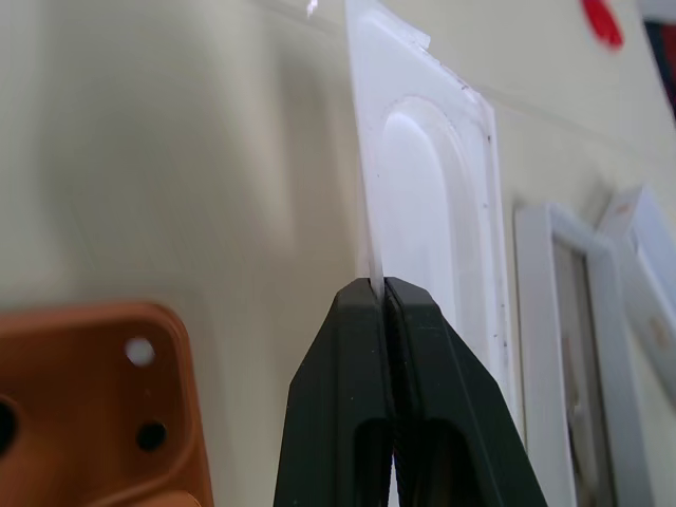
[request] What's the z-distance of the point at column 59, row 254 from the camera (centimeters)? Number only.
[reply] 11.4
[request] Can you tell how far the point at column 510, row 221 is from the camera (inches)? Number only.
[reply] 10.2
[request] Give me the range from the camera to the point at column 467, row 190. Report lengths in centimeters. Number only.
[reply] 17.5
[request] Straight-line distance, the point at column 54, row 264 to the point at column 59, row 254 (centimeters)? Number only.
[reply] 0.3
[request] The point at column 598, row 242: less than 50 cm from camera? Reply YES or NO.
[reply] YES
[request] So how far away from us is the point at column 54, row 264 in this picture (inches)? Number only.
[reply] 4.5
